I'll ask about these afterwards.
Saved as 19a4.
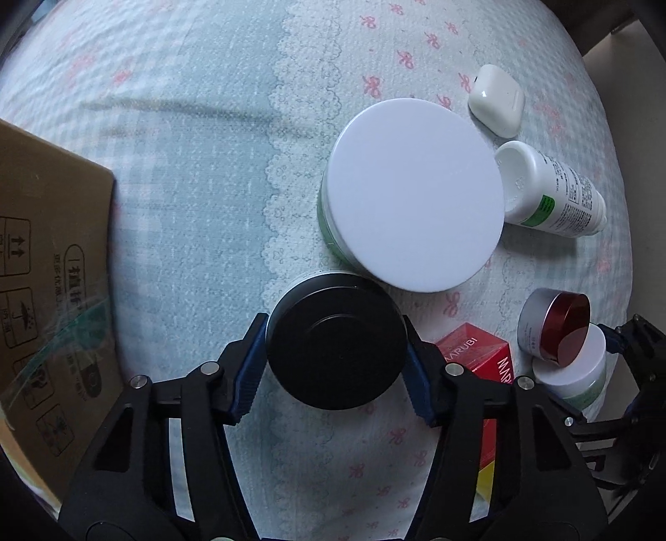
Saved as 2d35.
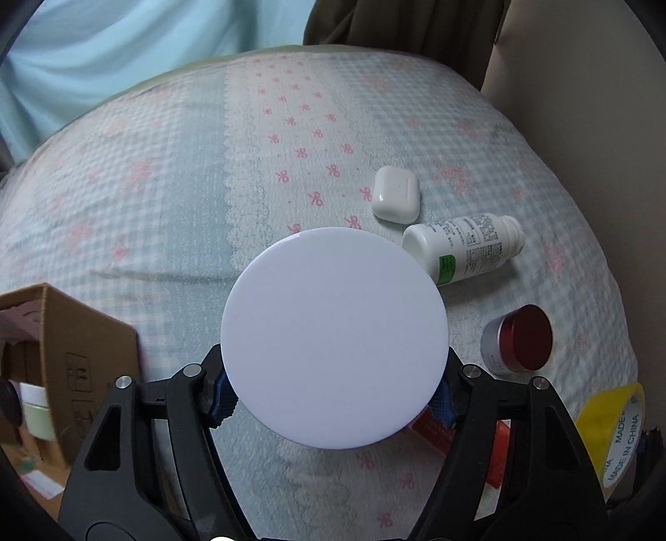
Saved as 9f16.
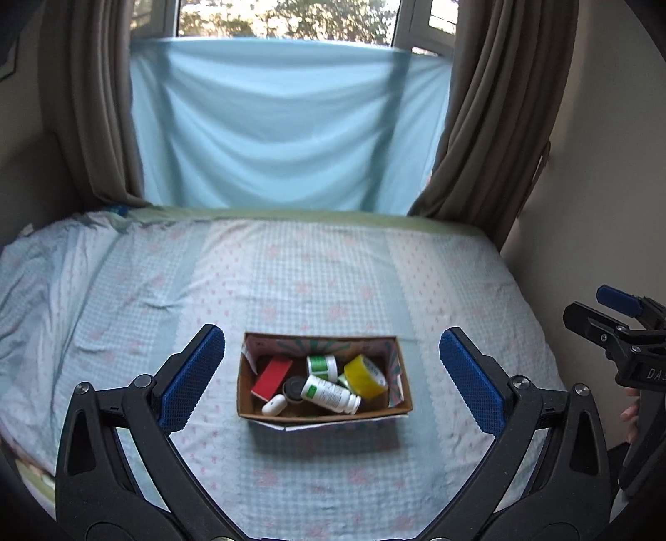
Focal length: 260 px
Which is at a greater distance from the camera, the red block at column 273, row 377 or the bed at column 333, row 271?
The bed.
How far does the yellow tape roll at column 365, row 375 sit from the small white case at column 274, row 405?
18.5 centimeters.
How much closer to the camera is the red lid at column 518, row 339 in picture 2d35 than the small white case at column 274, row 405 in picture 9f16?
27.9 centimeters.
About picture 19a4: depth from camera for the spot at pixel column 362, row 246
7.4 centimeters.
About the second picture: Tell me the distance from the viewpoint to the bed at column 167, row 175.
22.2 centimeters.
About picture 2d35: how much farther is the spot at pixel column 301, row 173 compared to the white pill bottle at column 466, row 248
6.8 centimeters.
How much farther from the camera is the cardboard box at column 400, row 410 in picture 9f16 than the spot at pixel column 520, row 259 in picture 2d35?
18.7 centimeters.
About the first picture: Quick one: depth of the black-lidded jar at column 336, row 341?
8.9 centimeters.
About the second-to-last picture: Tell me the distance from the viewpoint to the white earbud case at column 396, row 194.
21.4 centimeters.
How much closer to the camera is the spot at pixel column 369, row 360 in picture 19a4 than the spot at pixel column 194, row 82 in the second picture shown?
22.3 centimeters.
